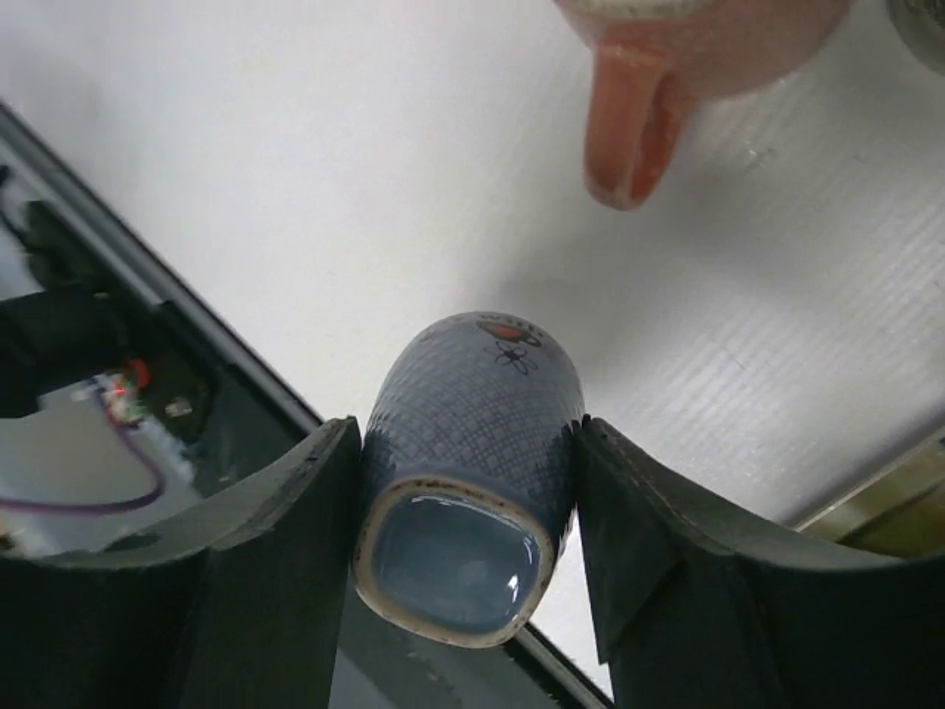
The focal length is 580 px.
Input: Could you tell me the width of the mug at (467, 486)?
1. 1.8 in 2. 1.1 in 3. 0.6 in 4. 0.4 in
Output: 1
Input: Could you estimate how far the mug at (467, 486) is from the camera?
1. 4.4 in 2. 0.9 in 3. 9.6 in 4. 2.1 in
Output: 1
Input: Before I go further, how long is the mug at (467, 486)?
1. 3.2 in 2. 1.8 in 3. 5.6 in
Output: 1
